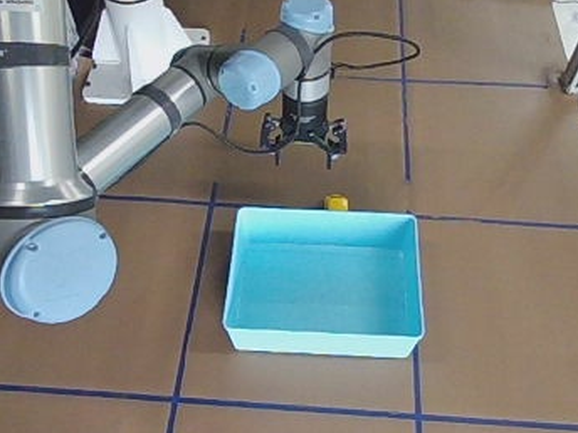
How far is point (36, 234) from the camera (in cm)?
61.3
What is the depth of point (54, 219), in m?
0.622
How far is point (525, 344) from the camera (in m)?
1.083
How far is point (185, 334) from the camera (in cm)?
109.0
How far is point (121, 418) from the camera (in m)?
1.004
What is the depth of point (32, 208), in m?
0.615
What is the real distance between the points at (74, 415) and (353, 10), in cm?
117.9
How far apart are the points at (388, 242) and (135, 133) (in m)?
0.547
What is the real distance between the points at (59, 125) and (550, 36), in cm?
134.0
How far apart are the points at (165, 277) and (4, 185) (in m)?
0.548
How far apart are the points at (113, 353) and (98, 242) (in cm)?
48.0
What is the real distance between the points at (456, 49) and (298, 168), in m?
0.552
